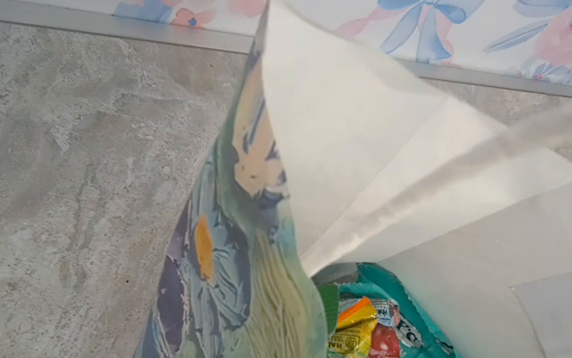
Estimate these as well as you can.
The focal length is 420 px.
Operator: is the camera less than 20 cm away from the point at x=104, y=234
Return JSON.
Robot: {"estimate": false}
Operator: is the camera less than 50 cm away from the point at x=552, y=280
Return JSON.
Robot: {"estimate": true}
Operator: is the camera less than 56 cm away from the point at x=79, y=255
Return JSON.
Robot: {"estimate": true}
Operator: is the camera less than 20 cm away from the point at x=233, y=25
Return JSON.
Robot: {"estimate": false}
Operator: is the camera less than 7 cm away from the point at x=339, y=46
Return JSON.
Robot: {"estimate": false}
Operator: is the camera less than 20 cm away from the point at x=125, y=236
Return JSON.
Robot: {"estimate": false}
